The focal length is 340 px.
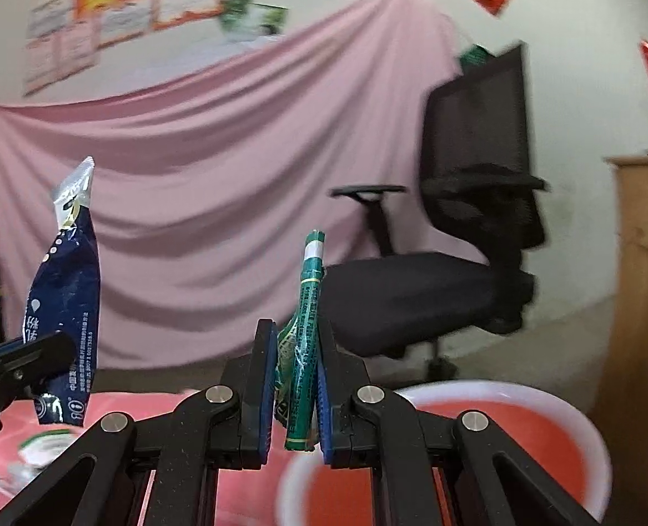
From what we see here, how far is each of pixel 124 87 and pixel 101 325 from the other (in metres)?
0.87

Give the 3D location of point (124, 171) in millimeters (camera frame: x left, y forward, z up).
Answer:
(672, 982, 304)

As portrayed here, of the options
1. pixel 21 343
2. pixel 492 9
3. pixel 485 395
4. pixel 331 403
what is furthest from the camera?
pixel 492 9

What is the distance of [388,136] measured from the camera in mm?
1043

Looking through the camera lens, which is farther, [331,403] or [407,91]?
[407,91]

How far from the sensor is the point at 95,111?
0.91 metres

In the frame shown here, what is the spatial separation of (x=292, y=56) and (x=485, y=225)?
0.87 m

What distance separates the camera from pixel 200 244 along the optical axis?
1035mm

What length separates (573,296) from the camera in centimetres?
132.6

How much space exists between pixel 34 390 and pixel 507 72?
866 mm

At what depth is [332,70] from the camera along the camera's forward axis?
1.02m

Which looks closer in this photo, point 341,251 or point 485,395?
point 485,395

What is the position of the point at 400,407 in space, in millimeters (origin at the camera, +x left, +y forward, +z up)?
(-18, 72, -33)

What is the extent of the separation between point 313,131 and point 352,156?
5.95 inches

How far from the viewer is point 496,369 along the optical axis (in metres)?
1.13

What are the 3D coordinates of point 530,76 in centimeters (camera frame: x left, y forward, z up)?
(-93.6, 113.6, 78.6)

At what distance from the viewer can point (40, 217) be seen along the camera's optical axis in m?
0.90

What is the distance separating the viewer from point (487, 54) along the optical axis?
3.090ft

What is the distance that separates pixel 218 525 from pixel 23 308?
1.26 meters

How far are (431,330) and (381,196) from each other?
552mm

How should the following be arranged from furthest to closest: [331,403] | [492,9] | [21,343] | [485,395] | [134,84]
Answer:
[492,9], [134,84], [485,395], [21,343], [331,403]

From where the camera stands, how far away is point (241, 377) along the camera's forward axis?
0.08 meters

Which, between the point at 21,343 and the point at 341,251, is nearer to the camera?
the point at 21,343
